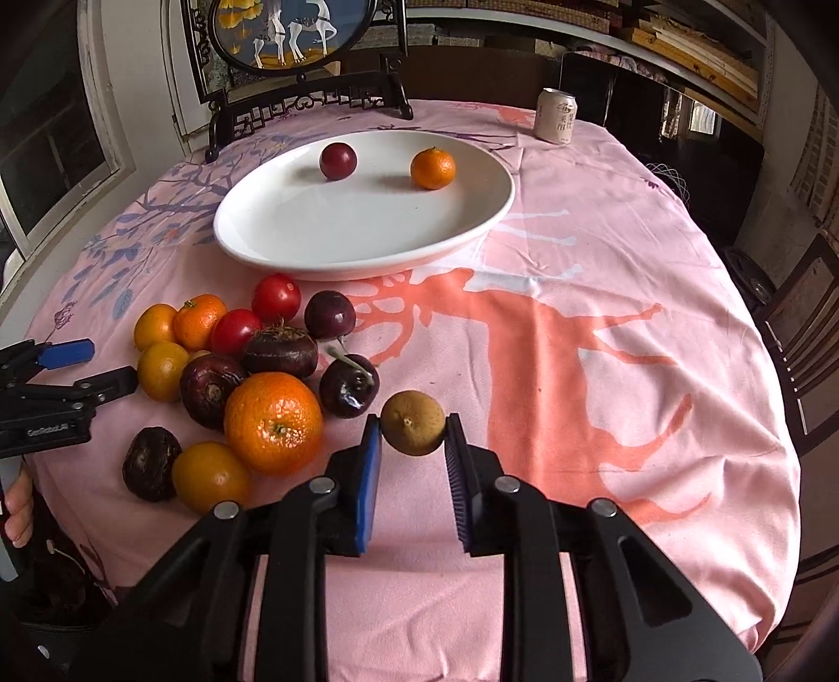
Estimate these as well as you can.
How much distance separates the camera from the small brownish-green round fruit at pixel (412,429)? Roughly is fine. 0.11 m.
Judging from the image, how far is the small brownish-green round fruit at pixel (412,429) from the pink-clothed desk at pixel (602,293)? Roughly is fine. 0.17 m.
